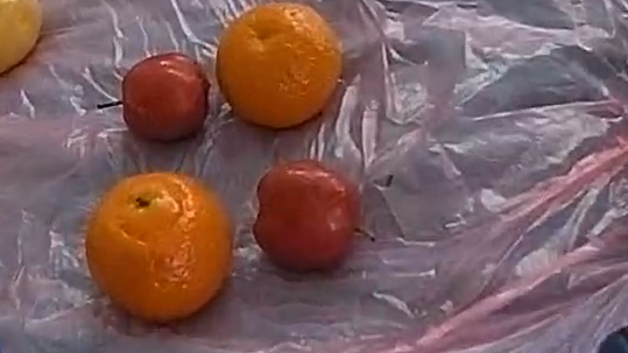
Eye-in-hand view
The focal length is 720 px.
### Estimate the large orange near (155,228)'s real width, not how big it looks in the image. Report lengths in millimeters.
43 mm

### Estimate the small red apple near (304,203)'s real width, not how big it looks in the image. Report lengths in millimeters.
30 mm

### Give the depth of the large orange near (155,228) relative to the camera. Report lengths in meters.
0.201 m

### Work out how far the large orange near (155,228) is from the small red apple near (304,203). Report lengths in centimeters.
4.4 cm

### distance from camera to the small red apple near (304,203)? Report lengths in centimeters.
21.0 cm

